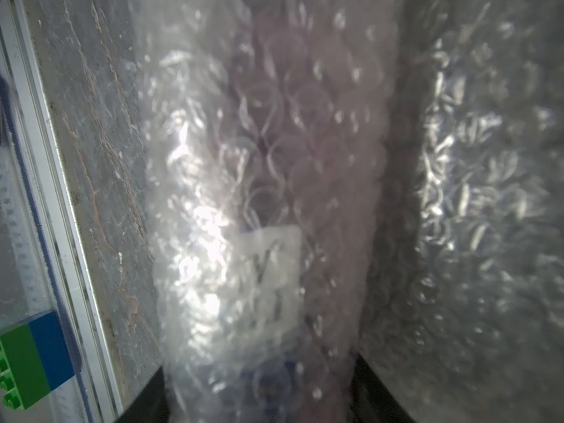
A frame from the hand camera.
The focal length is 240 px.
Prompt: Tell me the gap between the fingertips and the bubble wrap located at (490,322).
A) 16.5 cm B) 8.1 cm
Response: B

